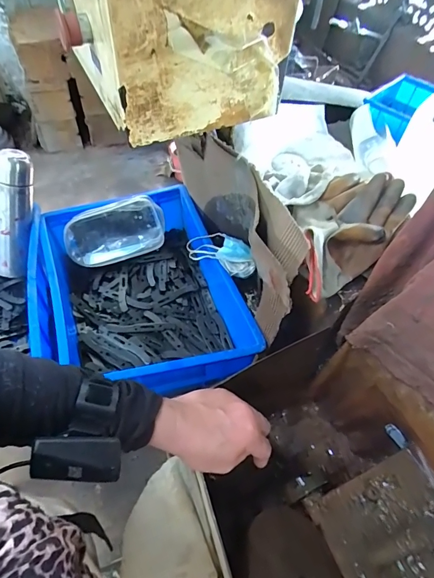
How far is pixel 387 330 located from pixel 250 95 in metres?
0.312

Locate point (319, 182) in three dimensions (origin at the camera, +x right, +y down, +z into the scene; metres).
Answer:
(0.148, -0.155, 0.545)

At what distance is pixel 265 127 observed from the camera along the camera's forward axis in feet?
2.128

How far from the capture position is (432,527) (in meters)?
0.371

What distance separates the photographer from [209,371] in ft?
1.879

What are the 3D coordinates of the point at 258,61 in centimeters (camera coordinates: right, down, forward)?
(4.6, -25.2, 41.8)

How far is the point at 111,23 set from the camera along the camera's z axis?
33.1 centimetres

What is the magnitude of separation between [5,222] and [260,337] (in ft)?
1.653

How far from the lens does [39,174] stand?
1.713 metres

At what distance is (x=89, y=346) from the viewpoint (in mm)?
658

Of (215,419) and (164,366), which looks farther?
(164,366)

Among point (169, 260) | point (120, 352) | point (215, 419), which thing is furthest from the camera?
point (169, 260)

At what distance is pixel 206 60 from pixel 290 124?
1.065 feet

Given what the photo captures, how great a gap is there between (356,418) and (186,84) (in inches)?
18.85

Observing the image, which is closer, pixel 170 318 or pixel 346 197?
pixel 346 197

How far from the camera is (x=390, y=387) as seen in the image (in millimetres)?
411

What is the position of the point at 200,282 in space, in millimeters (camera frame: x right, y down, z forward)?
(-34, -13, 770)

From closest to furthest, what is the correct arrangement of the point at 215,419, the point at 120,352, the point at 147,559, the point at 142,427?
the point at 142,427
the point at 215,419
the point at 147,559
the point at 120,352

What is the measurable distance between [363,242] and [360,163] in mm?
224

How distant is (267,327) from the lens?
578 mm

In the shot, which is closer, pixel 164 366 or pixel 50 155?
pixel 164 366

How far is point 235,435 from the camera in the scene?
0.374m

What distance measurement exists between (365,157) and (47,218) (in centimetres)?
59.6
